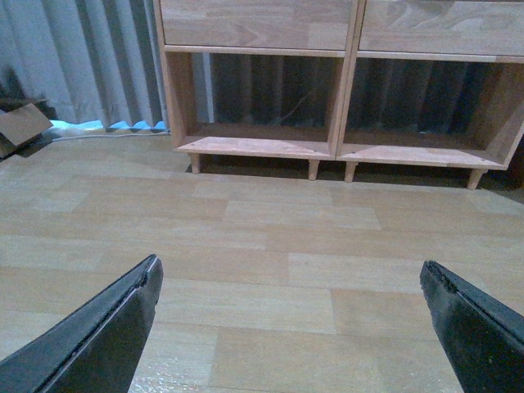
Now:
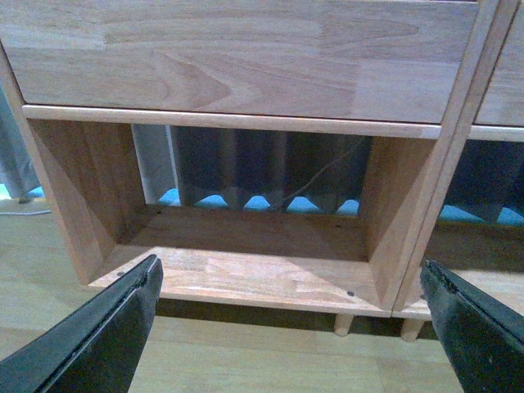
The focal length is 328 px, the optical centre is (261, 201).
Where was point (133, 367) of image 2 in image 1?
on the gripper
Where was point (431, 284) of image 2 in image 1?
on the gripper
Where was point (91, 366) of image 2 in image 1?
on the gripper
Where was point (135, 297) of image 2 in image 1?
on the gripper
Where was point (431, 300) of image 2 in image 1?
on the gripper
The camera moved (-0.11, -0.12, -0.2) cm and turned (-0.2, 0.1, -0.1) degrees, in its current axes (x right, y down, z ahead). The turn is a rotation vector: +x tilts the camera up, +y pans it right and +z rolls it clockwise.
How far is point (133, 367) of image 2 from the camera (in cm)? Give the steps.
Match in image 1: it moves with the camera, so can't triangulate
Depth ~ 8.6 cm
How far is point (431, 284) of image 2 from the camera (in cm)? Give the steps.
Match in image 1: it moves with the camera, so can't triangulate
Depth ~ 9.7 cm
